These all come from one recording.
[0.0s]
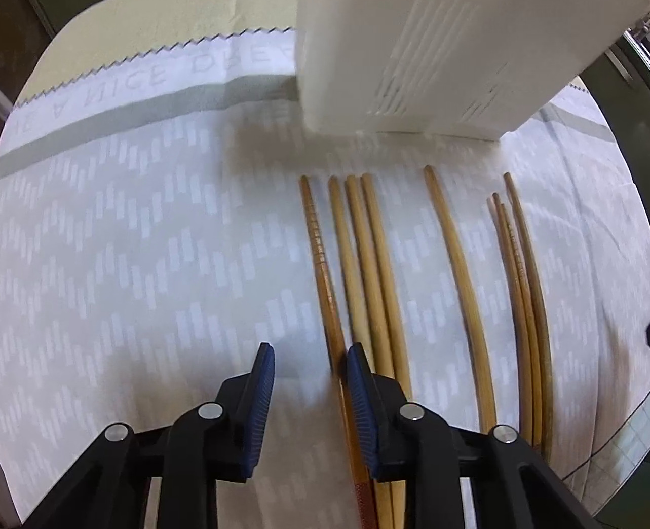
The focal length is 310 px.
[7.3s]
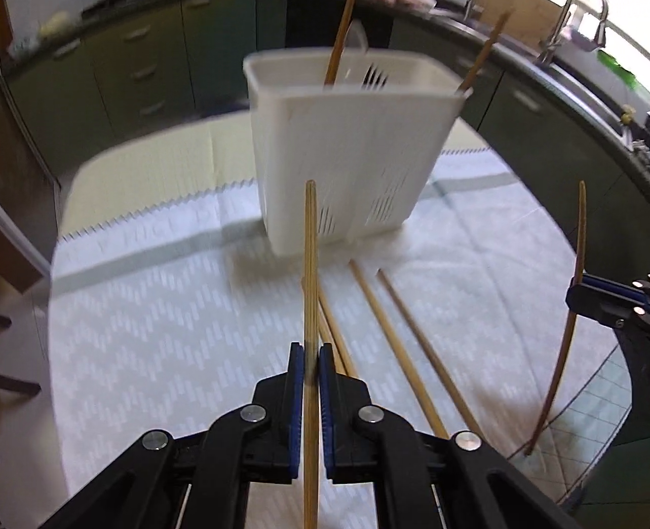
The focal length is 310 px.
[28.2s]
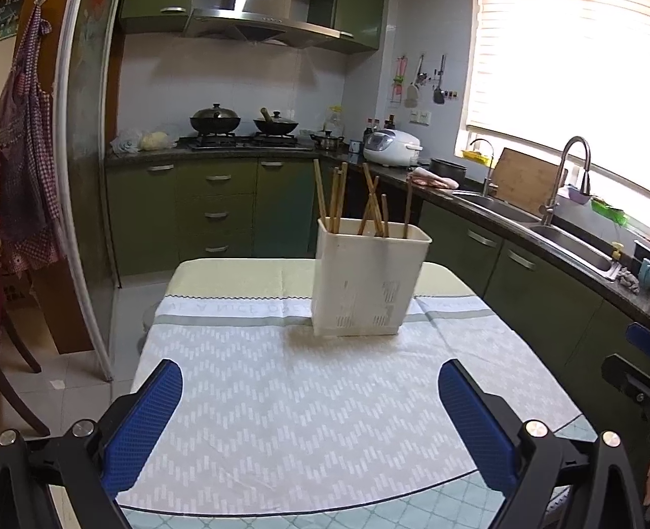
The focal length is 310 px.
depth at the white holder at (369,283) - 399 millimetres
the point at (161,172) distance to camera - 1446 millimetres
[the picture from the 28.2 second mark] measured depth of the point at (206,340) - 389 millimetres
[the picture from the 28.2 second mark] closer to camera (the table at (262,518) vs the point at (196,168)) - the table at (262,518)
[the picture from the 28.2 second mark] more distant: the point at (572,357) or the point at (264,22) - the point at (264,22)
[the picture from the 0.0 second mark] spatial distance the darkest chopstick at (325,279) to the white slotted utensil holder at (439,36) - 113 millimetres
